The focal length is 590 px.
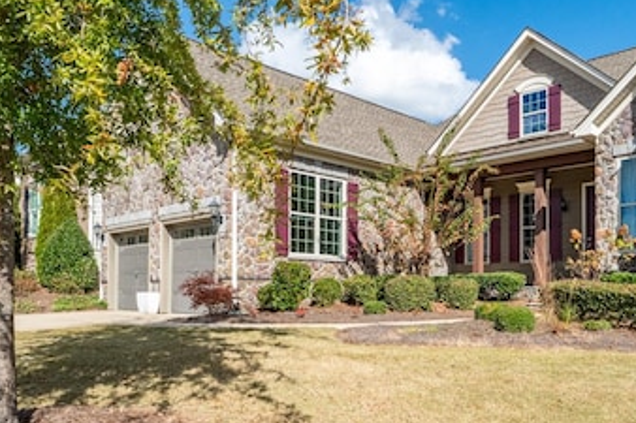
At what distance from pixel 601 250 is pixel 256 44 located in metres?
10.6

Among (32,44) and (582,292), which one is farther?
(582,292)

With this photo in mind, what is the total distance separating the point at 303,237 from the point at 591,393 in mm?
10132

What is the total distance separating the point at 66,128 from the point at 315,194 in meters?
11.7

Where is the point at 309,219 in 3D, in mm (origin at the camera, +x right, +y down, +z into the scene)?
(-196, 217, 15535)

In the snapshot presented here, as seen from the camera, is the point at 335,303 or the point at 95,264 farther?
the point at 95,264

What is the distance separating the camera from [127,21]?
168 inches

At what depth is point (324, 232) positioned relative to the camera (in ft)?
52.2

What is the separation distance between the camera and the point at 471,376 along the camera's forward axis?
668 cm

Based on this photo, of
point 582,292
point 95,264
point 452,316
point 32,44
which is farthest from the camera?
point 95,264

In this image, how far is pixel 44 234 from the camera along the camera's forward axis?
21.5 metres

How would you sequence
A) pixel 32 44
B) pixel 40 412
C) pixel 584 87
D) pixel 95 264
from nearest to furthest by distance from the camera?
1. pixel 32 44
2. pixel 40 412
3. pixel 584 87
4. pixel 95 264

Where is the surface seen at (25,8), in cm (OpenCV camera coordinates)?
(-170, -118, 361)

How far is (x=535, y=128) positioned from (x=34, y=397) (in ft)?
48.9

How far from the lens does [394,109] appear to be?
22.9m

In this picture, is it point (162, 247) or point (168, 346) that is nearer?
point (168, 346)

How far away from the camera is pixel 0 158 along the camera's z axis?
13.8 ft

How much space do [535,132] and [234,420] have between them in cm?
1413

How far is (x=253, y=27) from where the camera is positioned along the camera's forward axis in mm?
4594

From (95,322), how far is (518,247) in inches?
475

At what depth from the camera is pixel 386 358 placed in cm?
784

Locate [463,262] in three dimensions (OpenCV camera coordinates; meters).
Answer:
(4.70, 1.65, 18.75)

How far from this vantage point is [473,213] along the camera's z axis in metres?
16.4
